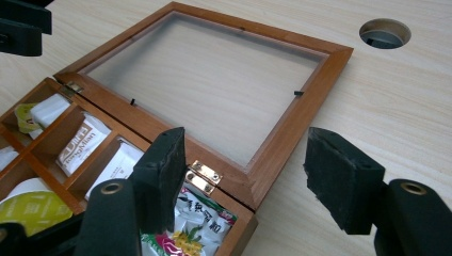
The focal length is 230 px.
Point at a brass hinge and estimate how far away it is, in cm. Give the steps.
Position in the image: (203, 177)
Edges: (196, 186), (208, 168)
Span in pixels = sqrt((208 - 196)^2 + (186 - 168)^2) = 22 px
Actual span: about 1.5 cm
Distance = focal length * actual span / span in pixels = 230 * 1.5 / 22 = 15.7 cm
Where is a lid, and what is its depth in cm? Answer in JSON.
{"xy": [205, 70], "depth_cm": 27.6}
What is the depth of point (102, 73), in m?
0.31
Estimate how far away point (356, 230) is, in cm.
7.3
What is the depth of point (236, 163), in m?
0.17
